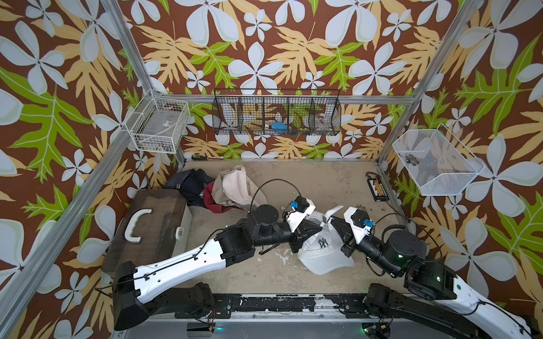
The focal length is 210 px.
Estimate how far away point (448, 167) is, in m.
0.777
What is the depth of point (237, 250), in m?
0.484
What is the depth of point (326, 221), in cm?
58.6
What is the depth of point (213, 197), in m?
0.946
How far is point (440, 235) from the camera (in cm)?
82.5
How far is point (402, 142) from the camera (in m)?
1.069
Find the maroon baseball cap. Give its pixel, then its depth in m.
(210, 203), 0.937 m
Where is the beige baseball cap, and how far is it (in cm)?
(218, 195), 93.2 cm
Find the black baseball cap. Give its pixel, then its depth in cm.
(190, 182), 101.2 cm
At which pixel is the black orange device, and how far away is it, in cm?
(380, 194), 106.5 cm
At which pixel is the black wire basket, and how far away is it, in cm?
(242, 111), 101.9 cm
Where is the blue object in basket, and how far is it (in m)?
(278, 125), 0.981 m
